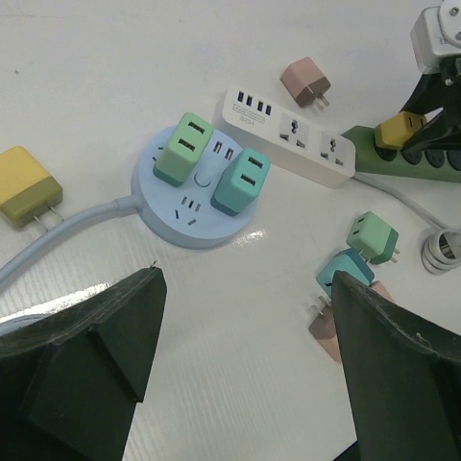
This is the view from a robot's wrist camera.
Which way, right or left in the image, would the green power strip near column 440, row 165 be shoved if the white power strip near column 297, row 144 were pushed straight into it?

right

With fake shallow focus locked on the nearest part of the scene, which of the round blue socket hub or the green power strip near column 440, row 165 would look crisper?

the round blue socket hub

Is the list [the white power strip near column 297, row 144, the yellow plug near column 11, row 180] already sorted by image x from smallest to largest, with x growing rightward?

no

To guard the yellow plug against a sideways collision with the green power strip near column 440, row 165, on which side of the yellow plug should a bumper go, right or left?

right

To focus on the green power strip near column 440, row 165 instead of the yellow plug, should a photographer set the lens farther or nearer?

farther

